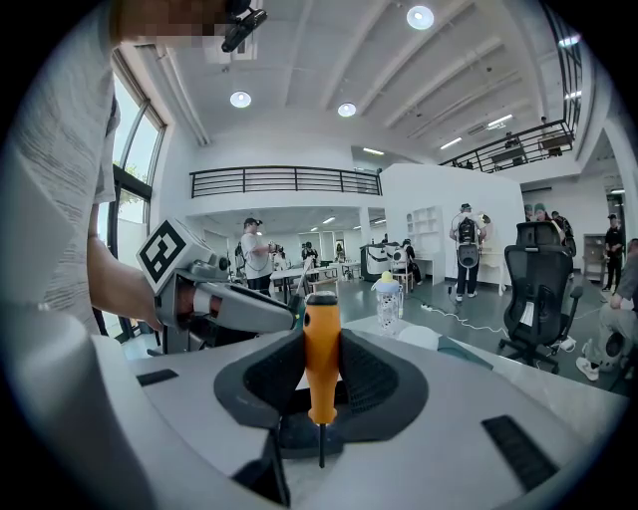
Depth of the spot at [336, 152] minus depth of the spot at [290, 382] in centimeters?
Around 422 centimetres.
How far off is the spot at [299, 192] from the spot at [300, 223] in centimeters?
Around 127 centimetres.
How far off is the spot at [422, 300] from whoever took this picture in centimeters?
Around 242 centimetres.
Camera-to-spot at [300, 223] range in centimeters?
Around 509 centimetres.
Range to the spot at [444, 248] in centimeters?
Around 308 centimetres.
